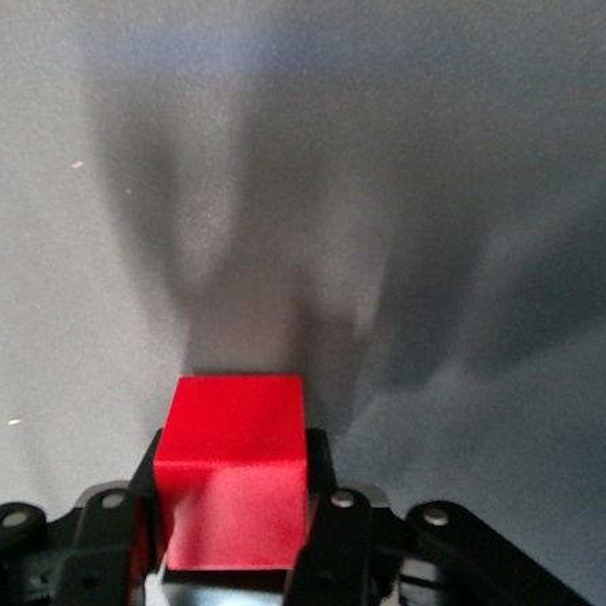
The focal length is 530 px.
Prompt: Tell me how far into the scene the red cube at [234, 478] sits, measured from the camera. Use cm. Just the number.
Response: 11.9

Prompt: Exceeds 6.1 centimeters in width: the red cube at [234, 478]? True or false?
Response: False.

Prompt: Roughly how long would you say the red cube at [234, 478] is? Use cm. Just the number.
Response: 4.9

